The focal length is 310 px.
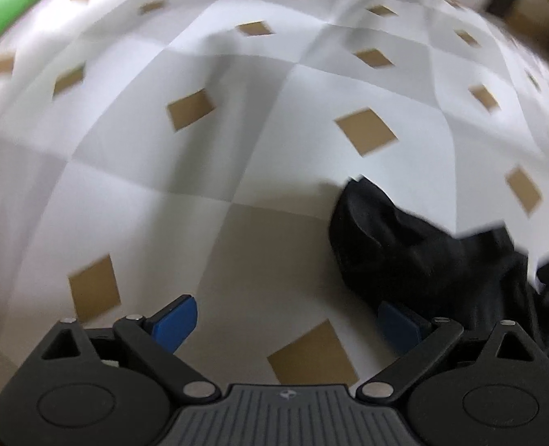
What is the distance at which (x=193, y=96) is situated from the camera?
0.283 meters

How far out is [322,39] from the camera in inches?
14.42

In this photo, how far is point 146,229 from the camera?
0.217 meters

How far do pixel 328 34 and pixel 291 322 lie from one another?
0.403 m

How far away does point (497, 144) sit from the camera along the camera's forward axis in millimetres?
249

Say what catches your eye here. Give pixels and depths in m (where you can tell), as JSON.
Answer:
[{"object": "crumpled black garment", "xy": [408, 248]}, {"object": "checked tablecloth", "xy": [244, 150], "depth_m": 0.236}]

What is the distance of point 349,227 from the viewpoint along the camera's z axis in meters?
0.167

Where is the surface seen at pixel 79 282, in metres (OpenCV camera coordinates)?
(-0.151, 0.045, 0.197)

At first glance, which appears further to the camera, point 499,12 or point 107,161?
point 499,12

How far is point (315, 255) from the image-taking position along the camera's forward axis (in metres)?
0.189

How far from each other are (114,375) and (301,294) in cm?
12.9

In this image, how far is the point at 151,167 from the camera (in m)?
0.243

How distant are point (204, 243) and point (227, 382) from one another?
92 mm

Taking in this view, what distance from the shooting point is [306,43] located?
35.3 centimetres

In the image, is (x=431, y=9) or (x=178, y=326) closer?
(x=178, y=326)

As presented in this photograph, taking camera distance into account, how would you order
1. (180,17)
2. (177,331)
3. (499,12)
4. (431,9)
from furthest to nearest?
(499,12)
(431,9)
(180,17)
(177,331)

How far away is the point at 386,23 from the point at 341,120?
0.321 metres

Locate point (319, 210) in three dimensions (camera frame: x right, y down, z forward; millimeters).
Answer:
(31, -9, 203)
